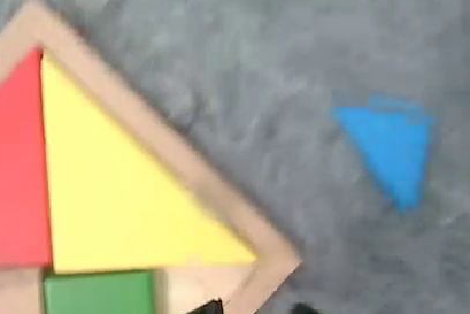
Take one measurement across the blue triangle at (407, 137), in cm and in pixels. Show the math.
True size ~ 2.9 cm
Edges: (365, 163), (432, 122)
Size in pixels = sqrt((432 - 365)**2 + (163 - 122)**2) = 79 px
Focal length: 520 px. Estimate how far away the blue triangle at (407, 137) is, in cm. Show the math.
Distance from the camera = focal length * true size / size in pixels = 520 * 2.9 / 79 = 19.1 cm
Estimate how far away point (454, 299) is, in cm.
19.9
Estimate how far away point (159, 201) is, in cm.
17.9
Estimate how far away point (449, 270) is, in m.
0.198
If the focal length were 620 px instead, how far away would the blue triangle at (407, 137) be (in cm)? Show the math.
Distance from the camera = focal length * true size / size in pixels = 620 * 2.9 / 79 = 22.8 cm
